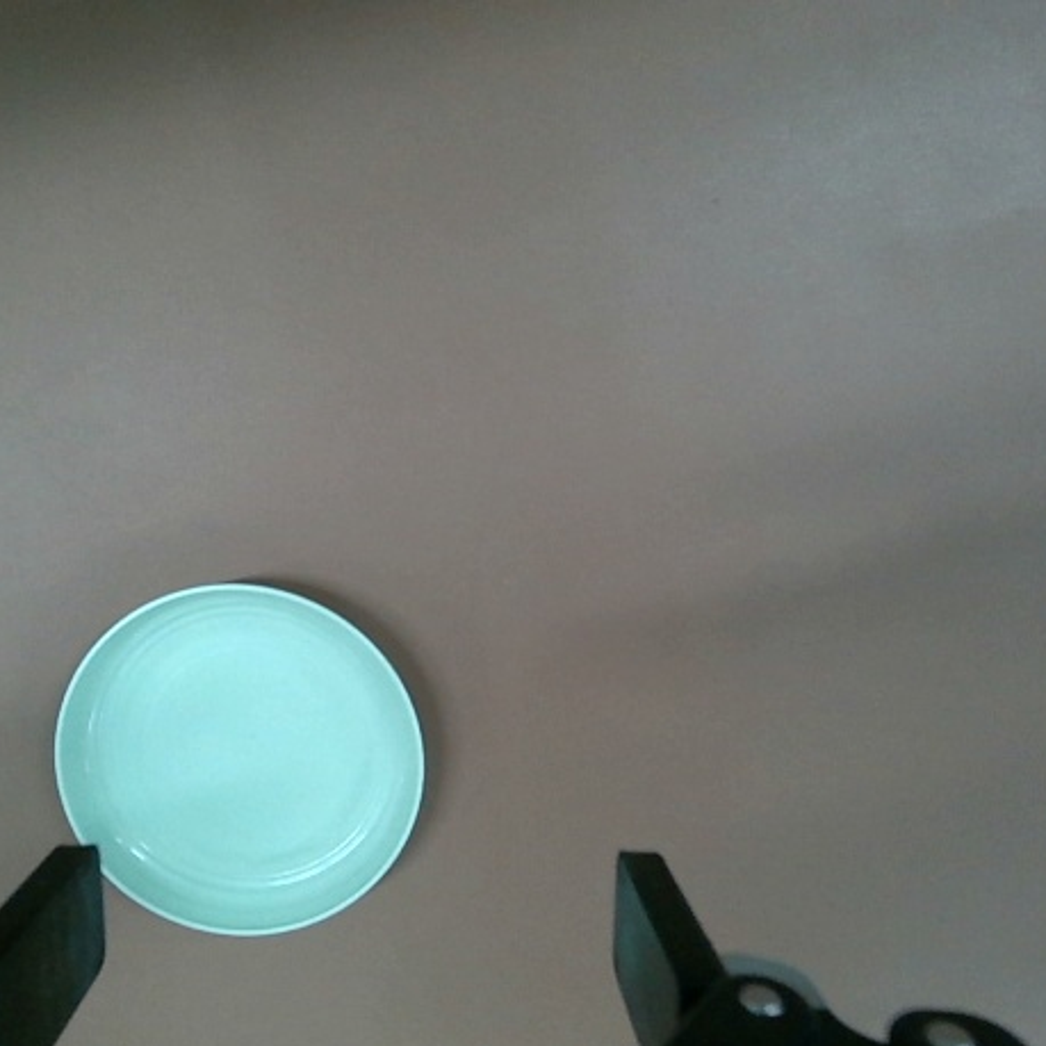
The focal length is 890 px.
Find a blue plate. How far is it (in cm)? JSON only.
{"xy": [240, 753], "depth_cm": 49.5}
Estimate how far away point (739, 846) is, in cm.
50.3
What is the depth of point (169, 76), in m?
0.448
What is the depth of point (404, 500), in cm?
47.7
